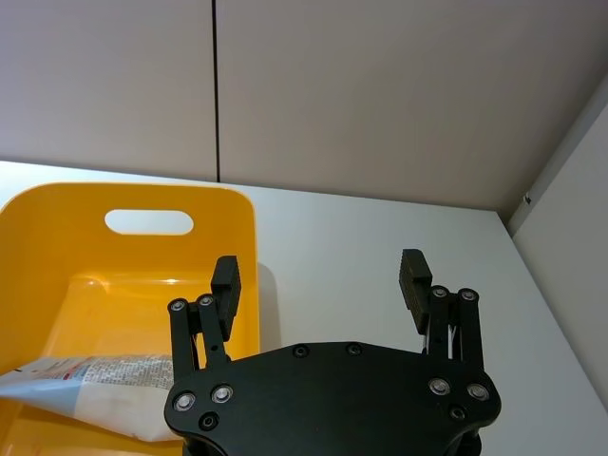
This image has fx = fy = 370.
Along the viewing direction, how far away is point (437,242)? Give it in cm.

The camera is 51.8 cm from point (437,242).

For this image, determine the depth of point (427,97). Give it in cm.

About 44.1 cm from the camera.

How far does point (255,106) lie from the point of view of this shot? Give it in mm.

Estimated at 470 mm.

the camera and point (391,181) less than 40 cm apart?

No

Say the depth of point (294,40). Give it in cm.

The depth is 40.8 cm.

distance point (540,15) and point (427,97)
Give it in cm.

12.9 cm

